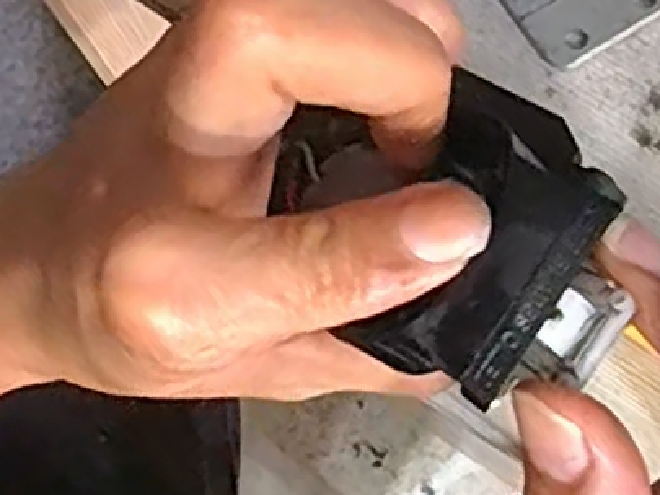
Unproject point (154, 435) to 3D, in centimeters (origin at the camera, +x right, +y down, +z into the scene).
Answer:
(-11.1, 12.0, 63.6)

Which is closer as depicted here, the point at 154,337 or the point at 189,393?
the point at 154,337

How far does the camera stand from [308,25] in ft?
0.46

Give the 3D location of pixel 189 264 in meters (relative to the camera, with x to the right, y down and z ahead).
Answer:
(-0.018, 0.002, 0.131)

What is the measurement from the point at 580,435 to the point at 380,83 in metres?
0.06

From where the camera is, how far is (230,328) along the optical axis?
0.14m

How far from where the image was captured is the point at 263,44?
0.450 feet

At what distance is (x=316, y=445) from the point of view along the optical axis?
114.4 cm

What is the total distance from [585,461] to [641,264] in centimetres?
3.3

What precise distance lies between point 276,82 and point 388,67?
0.02 metres

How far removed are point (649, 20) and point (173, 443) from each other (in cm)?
44.7

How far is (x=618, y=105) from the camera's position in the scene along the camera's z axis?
0.908 ft

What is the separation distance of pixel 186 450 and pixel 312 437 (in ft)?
1.73

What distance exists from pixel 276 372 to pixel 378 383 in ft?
0.07

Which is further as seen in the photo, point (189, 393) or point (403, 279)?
point (189, 393)

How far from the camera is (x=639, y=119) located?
274 mm

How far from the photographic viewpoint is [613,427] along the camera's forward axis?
148 mm

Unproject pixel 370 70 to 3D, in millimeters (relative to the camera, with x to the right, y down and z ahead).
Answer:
(6, -27, 147)

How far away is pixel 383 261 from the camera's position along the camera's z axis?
5.56 inches

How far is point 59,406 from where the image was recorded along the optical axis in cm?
64.2
